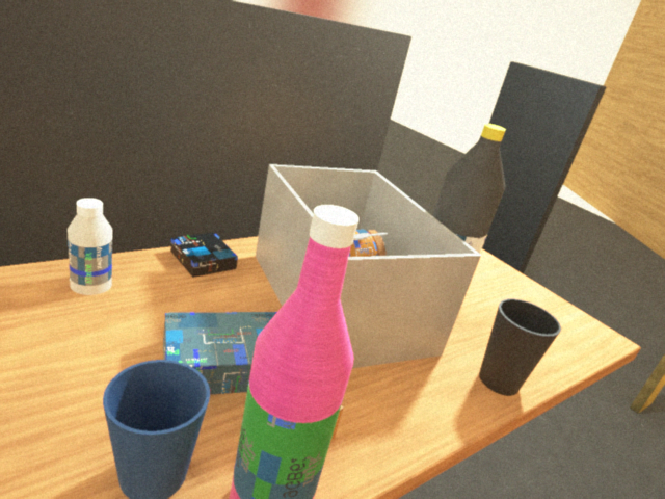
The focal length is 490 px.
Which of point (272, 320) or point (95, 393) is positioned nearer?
point (272, 320)

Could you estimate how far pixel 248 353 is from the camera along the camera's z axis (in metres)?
0.57

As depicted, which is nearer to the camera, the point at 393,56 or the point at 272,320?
the point at 272,320

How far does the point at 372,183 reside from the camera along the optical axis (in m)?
0.88

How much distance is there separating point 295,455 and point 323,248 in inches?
6.64

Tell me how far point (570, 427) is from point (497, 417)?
1614 mm

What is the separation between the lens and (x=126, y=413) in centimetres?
44.4

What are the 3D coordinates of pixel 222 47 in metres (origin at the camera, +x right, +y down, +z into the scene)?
(-0.212, -0.392, 0.950)

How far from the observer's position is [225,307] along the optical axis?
0.71m

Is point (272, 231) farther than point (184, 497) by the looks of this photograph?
Yes

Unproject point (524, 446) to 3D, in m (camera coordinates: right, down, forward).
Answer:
(0.713, 0.733, 1.824)

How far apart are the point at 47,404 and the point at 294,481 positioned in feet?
0.95

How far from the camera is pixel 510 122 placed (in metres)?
2.23

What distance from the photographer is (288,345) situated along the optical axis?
0.34 metres

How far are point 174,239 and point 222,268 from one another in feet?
0.31

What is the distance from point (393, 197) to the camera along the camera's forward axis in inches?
32.21

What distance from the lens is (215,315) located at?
2.033 ft
